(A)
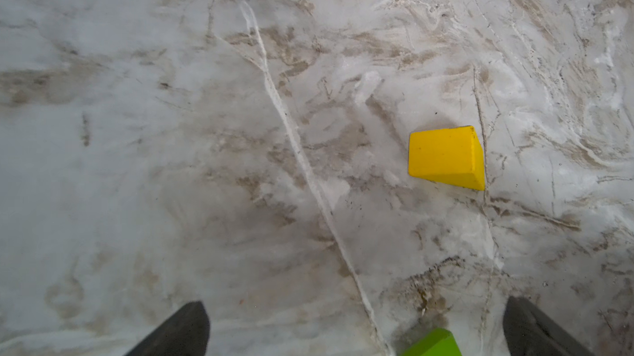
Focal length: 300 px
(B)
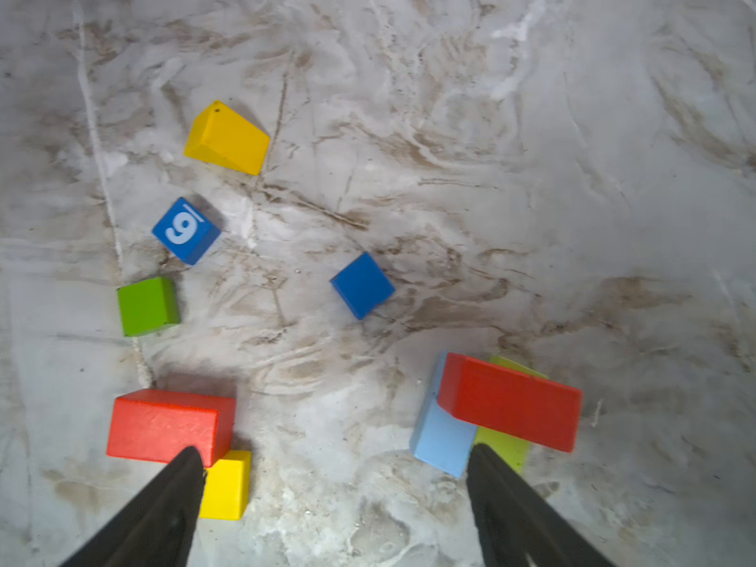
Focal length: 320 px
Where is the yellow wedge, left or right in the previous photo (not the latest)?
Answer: right
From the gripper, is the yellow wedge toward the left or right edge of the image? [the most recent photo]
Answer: left
